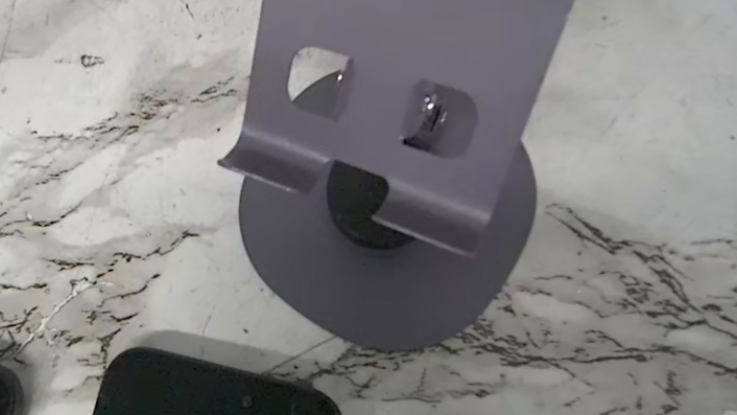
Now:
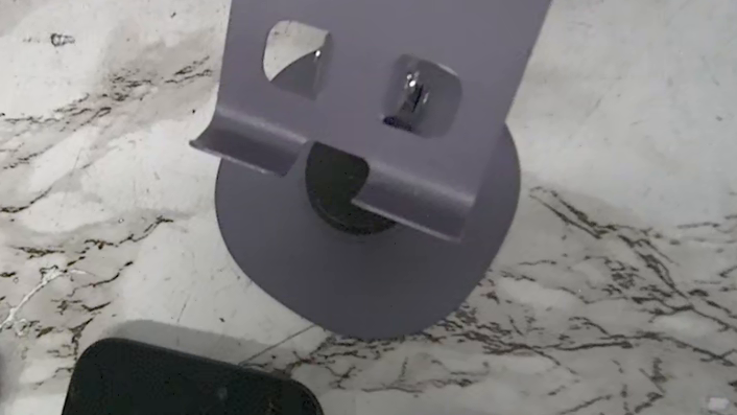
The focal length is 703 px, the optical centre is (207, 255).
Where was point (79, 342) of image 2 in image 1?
[108, 351]
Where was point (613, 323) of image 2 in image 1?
[628, 337]
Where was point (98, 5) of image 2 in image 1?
[127, 28]
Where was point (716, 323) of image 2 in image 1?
[729, 337]
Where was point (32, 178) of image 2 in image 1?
[63, 193]
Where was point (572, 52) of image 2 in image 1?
[587, 73]
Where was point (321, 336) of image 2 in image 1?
[341, 347]
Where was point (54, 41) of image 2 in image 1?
[85, 62]
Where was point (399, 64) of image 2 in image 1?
[417, 88]
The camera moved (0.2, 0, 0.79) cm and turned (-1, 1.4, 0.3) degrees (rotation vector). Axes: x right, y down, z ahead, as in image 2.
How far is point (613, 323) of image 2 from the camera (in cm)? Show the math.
In image 1: (628, 337)
Lens distortion: small
With the camera's turn undone = (628, 337) rotated by (1, -1.4, -0.3) degrees = (605, 321)
Disparity in x = 605 - 613 = -8 px, too small to triangulate
Depth by eye ≈ 18.5 cm
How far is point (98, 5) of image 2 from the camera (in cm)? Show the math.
In image 1: (127, 28)
Lens distortion: small, but non-square pixels can throw off triangulation
Depth by eye ≈ 24.6 cm
